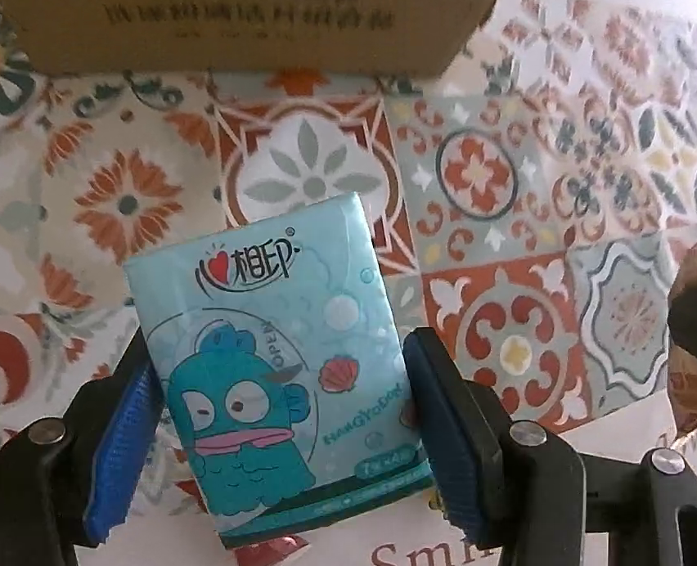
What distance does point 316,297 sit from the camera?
10.1 cm

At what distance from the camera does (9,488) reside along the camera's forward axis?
2.42 inches

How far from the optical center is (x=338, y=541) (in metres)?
0.22

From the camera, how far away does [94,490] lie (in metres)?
0.07

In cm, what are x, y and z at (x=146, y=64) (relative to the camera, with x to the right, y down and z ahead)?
(-10.2, -11.1, 22.5)

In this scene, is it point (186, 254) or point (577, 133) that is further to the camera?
point (577, 133)

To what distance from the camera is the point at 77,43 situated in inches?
7.72

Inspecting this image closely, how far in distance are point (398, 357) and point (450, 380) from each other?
0.01 m

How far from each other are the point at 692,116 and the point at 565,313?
228 millimetres

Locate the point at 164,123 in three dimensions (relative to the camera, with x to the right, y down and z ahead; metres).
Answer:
(-0.093, -0.080, 0.234)

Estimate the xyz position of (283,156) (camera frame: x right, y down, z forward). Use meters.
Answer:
(-0.032, -0.063, 0.243)

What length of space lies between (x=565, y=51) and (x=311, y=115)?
19.7cm

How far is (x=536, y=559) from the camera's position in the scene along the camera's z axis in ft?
0.19

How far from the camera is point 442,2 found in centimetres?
19.6

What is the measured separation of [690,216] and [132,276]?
0.36 m

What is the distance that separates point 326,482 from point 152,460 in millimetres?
136

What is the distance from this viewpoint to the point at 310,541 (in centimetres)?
21.5

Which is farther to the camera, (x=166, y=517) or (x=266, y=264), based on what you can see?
(x=166, y=517)

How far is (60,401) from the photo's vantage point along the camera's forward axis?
20.0 centimetres

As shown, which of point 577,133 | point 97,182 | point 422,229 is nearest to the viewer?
point 97,182

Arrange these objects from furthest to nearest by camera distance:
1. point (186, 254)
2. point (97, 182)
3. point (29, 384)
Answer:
point (97, 182)
point (29, 384)
point (186, 254)

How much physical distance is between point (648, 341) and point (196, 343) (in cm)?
28.2

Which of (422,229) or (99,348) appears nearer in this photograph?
(99,348)
